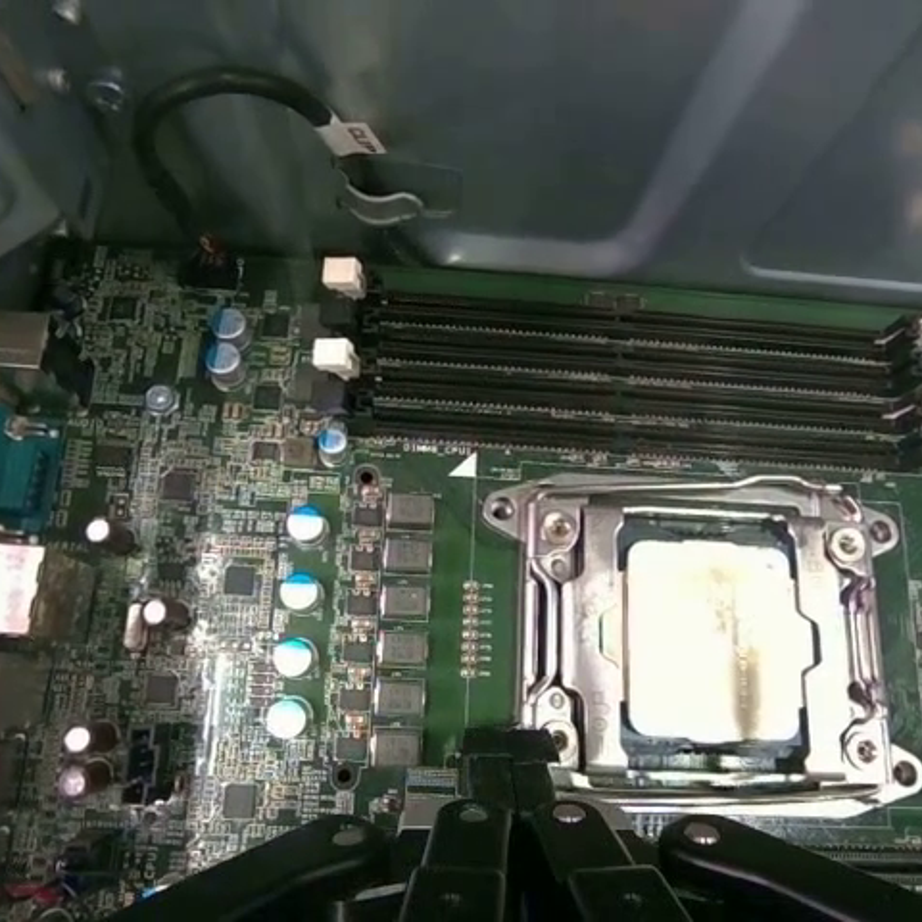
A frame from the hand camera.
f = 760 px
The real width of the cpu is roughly 4.5 centimeters.
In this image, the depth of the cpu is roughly 17.1 centimeters.
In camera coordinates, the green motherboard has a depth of 17.3 centimeters.
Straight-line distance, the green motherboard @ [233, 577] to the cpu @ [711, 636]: 10.9 centimeters.
